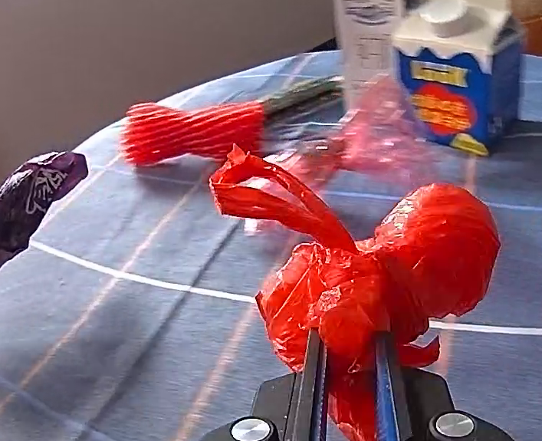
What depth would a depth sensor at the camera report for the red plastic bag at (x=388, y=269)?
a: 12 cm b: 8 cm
a
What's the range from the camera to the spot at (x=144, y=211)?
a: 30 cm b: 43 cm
a
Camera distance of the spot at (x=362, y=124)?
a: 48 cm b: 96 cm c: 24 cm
c
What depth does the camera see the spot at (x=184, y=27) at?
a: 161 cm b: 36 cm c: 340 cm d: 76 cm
a
